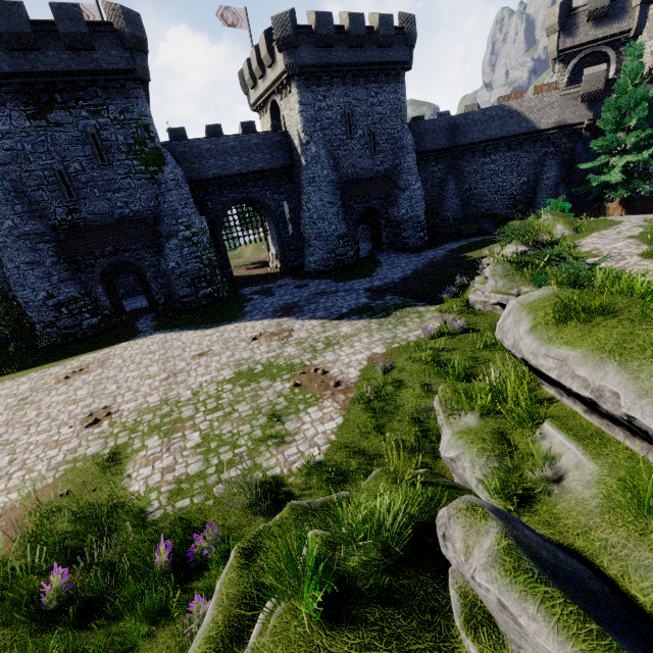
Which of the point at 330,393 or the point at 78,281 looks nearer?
the point at 330,393

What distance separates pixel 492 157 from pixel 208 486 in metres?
35.1

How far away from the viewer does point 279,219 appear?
2883cm

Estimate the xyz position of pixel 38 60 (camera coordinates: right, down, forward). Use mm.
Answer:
(-15077, -13903, 17078)

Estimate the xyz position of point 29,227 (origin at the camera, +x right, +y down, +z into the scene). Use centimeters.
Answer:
(-1718, -575, 1886)

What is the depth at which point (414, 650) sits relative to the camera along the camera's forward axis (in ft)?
9.96

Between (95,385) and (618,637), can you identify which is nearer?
(618,637)

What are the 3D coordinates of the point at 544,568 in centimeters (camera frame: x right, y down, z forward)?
(182, 202, 273)

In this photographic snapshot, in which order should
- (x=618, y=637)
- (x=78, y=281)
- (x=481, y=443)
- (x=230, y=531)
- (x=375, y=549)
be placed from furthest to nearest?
(x=78, y=281)
(x=230, y=531)
(x=481, y=443)
(x=375, y=549)
(x=618, y=637)

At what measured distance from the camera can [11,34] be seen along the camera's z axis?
1609cm

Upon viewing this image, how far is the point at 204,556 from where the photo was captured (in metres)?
6.30

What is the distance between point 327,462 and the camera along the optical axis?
7891 millimetres

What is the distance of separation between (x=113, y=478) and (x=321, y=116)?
26026mm

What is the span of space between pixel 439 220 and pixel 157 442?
108ft

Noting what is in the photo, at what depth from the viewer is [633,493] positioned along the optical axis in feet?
12.3

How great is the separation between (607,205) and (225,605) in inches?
1214

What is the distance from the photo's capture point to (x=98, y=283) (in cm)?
2152

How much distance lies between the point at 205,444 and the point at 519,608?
8745 millimetres

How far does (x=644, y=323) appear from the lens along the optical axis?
4.62 metres

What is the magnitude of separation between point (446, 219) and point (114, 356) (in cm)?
3108

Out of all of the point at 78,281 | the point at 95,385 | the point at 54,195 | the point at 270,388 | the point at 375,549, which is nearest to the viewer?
the point at 375,549

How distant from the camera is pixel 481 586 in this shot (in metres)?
2.66

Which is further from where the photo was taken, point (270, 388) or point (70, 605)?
point (270, 388)
